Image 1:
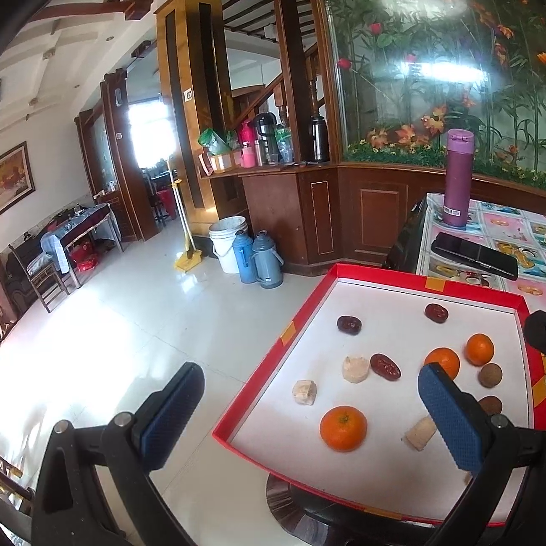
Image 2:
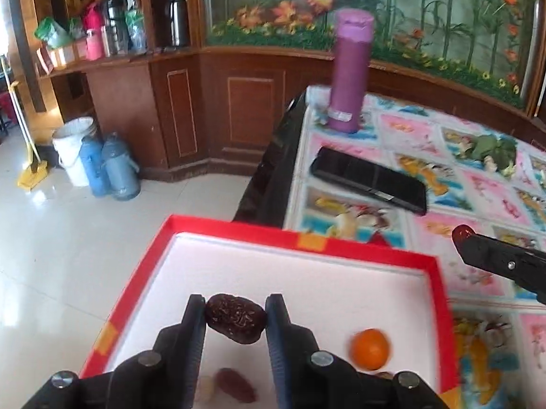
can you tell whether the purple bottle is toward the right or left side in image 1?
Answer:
Right
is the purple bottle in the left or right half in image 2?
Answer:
Right
